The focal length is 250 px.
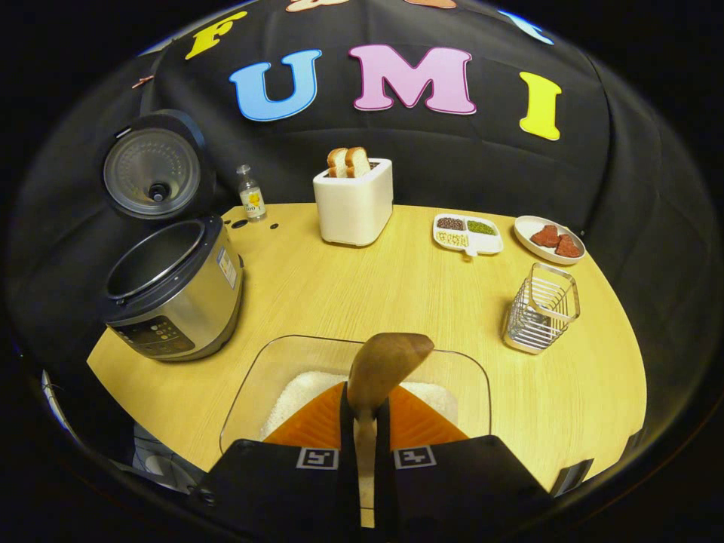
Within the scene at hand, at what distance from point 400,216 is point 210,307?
1.641 ft

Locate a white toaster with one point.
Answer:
[354,204]

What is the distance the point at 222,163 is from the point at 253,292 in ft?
2.158

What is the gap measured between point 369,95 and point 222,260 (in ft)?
2.127

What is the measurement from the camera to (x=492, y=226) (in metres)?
0.529

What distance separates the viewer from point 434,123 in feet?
1.873

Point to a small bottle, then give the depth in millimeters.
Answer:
(250, 194), 585 millimeters

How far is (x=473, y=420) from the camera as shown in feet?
0.653

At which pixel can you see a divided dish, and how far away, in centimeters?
[468, 234], 50.5 centimeters

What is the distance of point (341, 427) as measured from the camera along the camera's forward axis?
0.277ft

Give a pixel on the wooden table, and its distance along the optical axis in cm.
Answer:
[346,294], 39.2 cm

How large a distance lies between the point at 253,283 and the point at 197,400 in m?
0.265

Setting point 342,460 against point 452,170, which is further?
point 452,170

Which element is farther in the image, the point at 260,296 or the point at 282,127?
the point at 282,127

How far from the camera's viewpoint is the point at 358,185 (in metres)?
0.408

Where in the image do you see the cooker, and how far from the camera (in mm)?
(173,290), 211 mm

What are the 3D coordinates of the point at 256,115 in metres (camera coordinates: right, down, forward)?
(-0.344, -0.582, 0.579)

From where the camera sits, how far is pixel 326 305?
0.373 meters

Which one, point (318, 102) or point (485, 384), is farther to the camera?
point (318, 102)

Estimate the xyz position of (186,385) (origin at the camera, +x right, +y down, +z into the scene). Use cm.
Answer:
(-25.5, 18.5, 24.3)

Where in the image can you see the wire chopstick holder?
[542,309]

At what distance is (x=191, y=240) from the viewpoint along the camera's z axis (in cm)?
26.6

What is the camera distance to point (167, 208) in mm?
304
